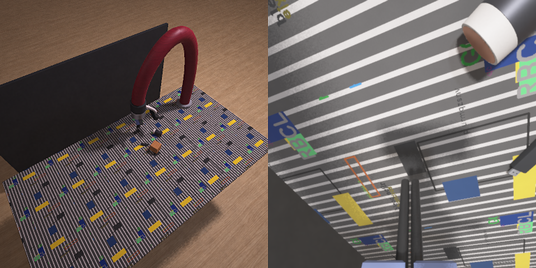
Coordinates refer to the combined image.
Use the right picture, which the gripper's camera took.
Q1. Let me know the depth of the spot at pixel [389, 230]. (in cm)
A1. 19.2 cm

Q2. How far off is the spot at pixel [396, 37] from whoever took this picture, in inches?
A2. 3.5 in

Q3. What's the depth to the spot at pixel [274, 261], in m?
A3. 0.380 m

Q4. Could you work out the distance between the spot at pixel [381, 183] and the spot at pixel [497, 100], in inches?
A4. 4.7 in

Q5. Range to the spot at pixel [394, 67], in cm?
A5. 9.7 cm

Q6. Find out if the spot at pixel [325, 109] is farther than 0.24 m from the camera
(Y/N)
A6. N

